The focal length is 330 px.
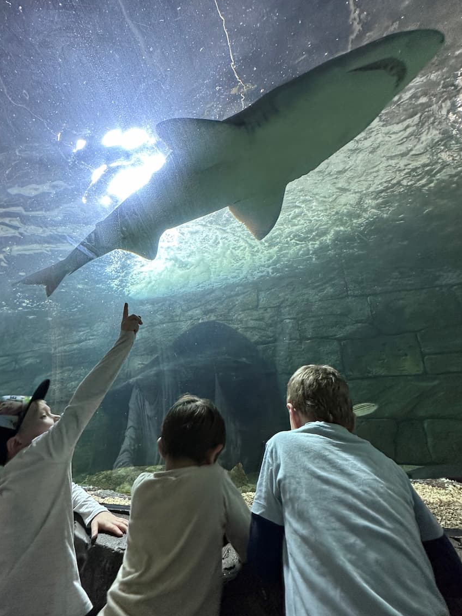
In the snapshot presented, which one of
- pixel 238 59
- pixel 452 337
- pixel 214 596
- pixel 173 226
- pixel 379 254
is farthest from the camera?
pixel 379 254

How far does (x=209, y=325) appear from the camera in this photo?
1151cm

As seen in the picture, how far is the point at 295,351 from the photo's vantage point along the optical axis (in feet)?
35.7

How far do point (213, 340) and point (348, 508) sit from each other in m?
10.1

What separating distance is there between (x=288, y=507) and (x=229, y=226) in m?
7.97

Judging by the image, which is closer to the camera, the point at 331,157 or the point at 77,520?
the point at 77,520

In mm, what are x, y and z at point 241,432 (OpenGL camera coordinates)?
(267, -3336, -8686)

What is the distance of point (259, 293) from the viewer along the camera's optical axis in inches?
481

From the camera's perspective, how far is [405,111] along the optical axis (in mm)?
5472

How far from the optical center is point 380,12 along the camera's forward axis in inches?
134

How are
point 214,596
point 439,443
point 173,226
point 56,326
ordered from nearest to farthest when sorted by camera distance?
point 214,596 → point 173,226 → point 439,443 → point 56,326

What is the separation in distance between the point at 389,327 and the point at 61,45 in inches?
417

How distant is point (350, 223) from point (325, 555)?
403 inches

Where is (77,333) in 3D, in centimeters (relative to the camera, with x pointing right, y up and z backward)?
(-679, -114, -1400)

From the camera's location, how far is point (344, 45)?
362 cm

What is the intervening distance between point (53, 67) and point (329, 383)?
4.28 m

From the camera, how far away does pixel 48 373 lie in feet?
50.2

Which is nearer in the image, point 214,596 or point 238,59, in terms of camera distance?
point 214,596

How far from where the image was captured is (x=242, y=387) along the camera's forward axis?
9.77 m

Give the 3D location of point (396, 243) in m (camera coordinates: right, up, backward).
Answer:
(5.54, 2.15, -11.32)

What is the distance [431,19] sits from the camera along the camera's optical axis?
3.69 meters

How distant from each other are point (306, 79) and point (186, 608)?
3.66 metres

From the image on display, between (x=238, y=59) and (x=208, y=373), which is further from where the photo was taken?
(x=208, y=373)
